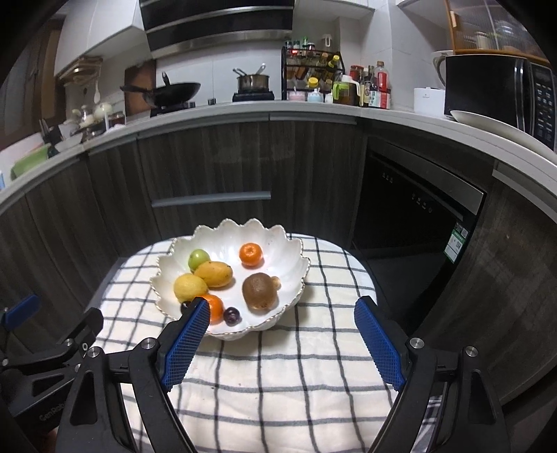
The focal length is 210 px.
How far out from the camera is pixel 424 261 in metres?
0.493

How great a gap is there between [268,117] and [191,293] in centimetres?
70.5

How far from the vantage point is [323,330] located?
326mm

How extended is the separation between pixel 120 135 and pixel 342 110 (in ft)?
3.153

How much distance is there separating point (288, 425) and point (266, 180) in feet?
2.810

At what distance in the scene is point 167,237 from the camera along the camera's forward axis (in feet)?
3.353

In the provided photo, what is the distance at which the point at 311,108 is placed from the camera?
0.708 meters

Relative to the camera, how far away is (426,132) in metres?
0.407

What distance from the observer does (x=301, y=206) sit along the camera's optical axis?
97.2 cm

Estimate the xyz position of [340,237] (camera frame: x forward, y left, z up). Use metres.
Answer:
(1.086, -0.301, 0.012)

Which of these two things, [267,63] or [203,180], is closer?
[203,180]

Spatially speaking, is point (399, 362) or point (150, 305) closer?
point (399, 362)

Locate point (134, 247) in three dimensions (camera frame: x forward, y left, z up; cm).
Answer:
(104.3, 86.1, -4.1)

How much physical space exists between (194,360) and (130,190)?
945 mm

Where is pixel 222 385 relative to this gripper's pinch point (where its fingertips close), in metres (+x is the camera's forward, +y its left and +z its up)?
(0.116, 0.084, -0.168)

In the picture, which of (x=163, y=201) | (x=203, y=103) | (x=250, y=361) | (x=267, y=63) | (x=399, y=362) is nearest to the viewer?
(x=399, y=362)

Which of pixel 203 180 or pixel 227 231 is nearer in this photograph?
pixel 227 231

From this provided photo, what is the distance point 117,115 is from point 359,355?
5.658 ft

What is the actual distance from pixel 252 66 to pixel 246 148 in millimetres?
742

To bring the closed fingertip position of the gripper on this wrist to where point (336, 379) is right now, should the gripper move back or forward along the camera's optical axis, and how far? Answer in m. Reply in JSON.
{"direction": "forward", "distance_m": 0.122}

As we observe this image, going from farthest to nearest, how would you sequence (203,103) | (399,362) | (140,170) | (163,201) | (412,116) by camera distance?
1. (203,103)
2. (163,201)
3. (140,170)
4. (412,116)
5. (399,362)

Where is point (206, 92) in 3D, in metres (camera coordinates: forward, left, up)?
(1.075, 0.484, 0.943)

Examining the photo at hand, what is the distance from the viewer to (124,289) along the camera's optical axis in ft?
1.252

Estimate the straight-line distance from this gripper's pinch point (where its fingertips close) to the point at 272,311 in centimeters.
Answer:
23.0

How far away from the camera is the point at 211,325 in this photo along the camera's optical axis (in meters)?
0.320

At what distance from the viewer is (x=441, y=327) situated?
0.388 m

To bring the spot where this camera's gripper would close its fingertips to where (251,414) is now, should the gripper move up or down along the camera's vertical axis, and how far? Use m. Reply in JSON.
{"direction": "down", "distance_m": 0.190}
